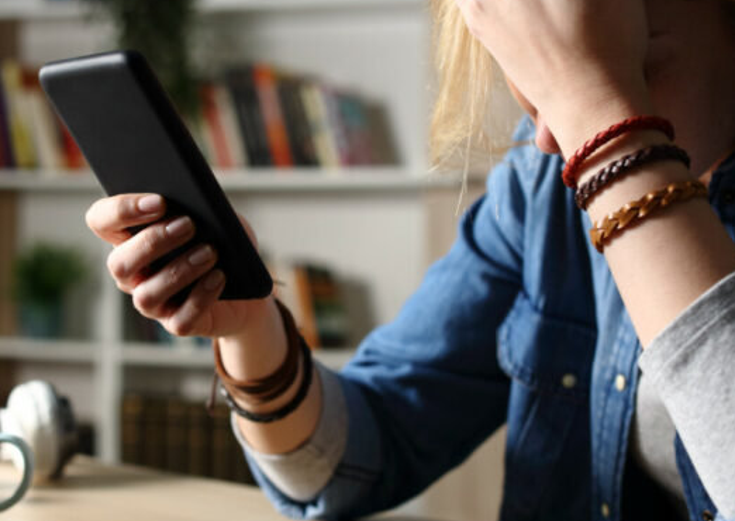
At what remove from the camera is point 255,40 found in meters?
3.44

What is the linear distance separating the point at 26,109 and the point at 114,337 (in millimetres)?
660

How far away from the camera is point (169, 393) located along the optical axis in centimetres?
344

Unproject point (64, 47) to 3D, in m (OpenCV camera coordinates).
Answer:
(-0.85, -0.59, 3.67)

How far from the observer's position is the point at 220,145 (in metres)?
3.26

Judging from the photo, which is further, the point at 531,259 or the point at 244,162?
the point at 244,162

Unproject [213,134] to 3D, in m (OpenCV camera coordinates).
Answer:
(-0.38, -0.31, 3.26)

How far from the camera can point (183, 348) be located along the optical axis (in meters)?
3.24

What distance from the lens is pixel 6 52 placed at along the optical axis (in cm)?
366

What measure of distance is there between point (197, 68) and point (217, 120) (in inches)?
6.9

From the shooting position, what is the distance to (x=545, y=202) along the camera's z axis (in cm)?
118

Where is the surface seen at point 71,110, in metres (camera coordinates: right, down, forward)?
(-0.20, -0.10, 0.89)

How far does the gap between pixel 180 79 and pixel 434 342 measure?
82.6 inches

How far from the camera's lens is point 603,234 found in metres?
0.79

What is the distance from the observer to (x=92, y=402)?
361cm

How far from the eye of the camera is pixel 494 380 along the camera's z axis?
1.25 metres

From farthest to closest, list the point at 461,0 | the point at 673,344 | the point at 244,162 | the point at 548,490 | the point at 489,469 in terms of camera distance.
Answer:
the point at 244,162 → the point at 489,469 → the point at 548,490 → the point at 461,0 → the point at 673,344

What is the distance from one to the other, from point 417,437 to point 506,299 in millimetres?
159

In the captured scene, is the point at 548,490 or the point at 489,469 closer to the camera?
the point at 548,490

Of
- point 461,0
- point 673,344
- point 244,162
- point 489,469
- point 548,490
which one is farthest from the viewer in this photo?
point 244,162

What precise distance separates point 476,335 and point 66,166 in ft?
7.79

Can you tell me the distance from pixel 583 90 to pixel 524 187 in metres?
0.41

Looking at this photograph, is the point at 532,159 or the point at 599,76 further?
the point at 532,159
